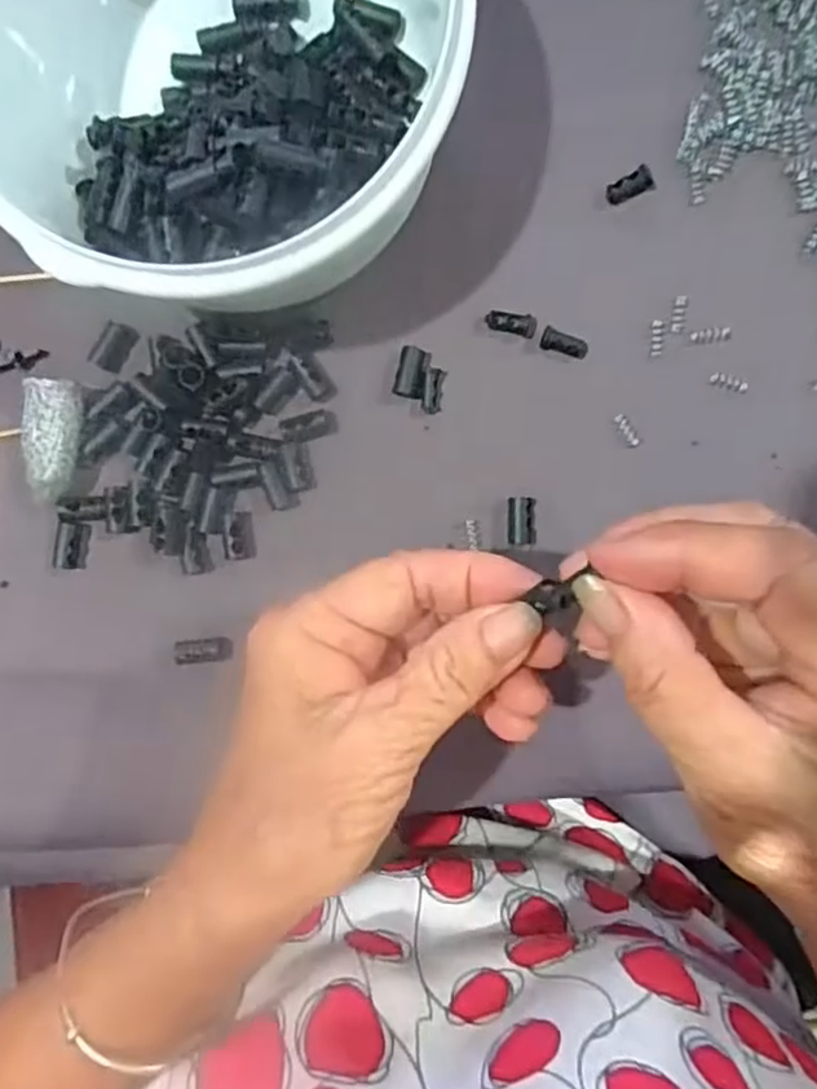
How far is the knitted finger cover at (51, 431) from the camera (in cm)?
29.0
